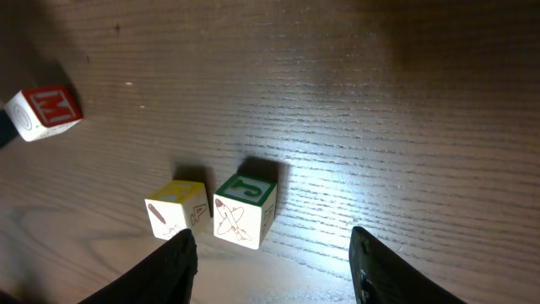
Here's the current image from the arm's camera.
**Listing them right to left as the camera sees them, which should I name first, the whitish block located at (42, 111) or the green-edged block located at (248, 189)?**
The green-edged block.

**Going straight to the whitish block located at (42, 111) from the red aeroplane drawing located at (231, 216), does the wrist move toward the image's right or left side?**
Left.

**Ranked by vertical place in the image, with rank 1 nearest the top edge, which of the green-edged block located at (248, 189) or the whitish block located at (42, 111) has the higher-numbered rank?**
The green-edged block.

